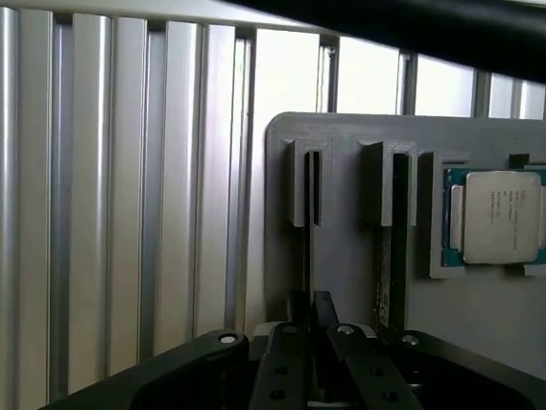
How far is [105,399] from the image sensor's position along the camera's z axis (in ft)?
0.26

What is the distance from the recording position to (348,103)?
0.594ft

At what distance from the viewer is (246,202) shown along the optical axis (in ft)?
0.59

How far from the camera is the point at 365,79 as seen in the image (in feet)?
0.60

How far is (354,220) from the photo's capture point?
0.579 feet

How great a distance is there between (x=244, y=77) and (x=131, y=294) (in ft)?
0.37

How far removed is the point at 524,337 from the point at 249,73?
7.49 inches

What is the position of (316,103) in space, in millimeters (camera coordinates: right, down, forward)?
(21, -49, 180)

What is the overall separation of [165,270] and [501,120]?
0.584ft

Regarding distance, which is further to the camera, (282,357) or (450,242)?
(450,242)

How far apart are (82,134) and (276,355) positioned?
0.438 ft

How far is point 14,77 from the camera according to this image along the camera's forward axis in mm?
167

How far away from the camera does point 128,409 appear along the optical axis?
7.6 cm

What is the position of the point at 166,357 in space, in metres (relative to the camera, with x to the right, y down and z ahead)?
(-0.027, 0.039, 0.096)

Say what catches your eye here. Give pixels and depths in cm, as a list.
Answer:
- gray holder [347,267]: 17.7 cm
- ram [308,228]: 15.3 cm
- processor chip [495,214]: 16.8 cm

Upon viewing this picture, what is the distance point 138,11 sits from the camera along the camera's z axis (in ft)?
0.56

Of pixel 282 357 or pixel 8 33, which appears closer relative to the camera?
pixel 282 357
